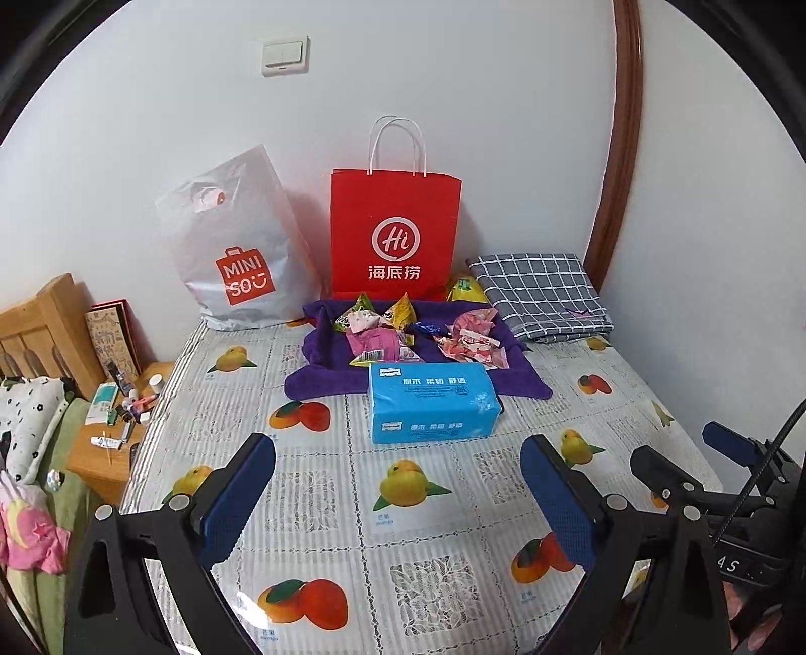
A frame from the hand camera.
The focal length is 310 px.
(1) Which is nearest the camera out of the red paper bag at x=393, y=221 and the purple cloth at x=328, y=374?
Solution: purple cloth
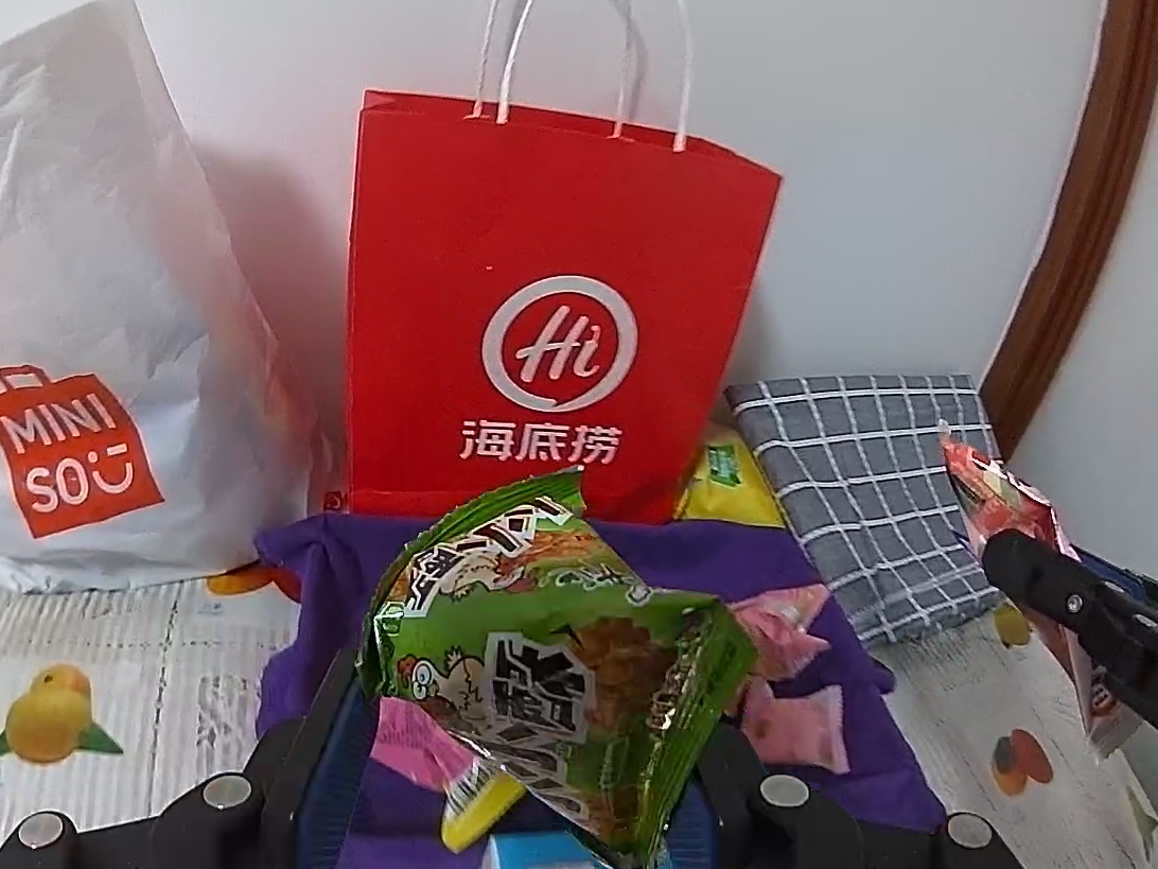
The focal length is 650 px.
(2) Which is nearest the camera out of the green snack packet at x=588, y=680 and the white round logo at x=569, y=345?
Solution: green snack packet
